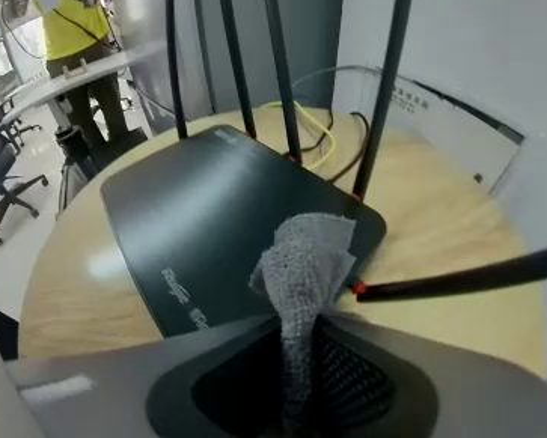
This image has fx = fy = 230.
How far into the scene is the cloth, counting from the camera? The cloth sits about 10.1 cm away.
